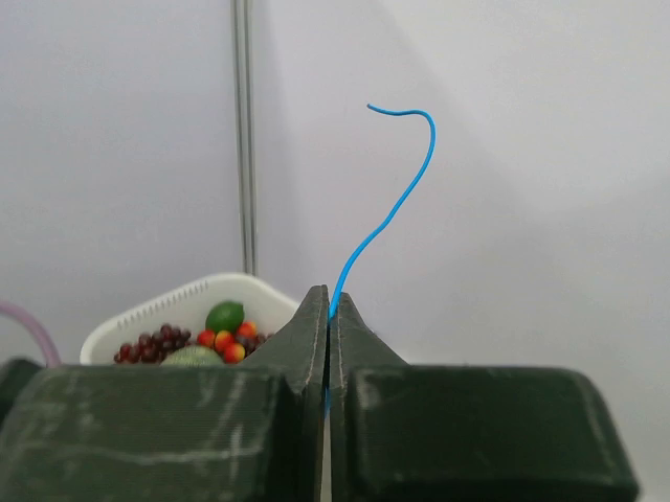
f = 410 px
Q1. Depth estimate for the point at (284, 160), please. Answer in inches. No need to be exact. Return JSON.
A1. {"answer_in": 35}

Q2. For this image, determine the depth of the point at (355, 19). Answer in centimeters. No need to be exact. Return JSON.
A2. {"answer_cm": 68}

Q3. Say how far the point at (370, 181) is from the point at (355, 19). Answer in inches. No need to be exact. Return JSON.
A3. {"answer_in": 11}

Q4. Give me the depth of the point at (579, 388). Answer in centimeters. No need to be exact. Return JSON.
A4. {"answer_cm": 3}

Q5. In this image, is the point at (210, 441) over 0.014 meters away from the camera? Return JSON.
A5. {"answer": true}

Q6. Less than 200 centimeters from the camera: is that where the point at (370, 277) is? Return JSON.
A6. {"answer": true}

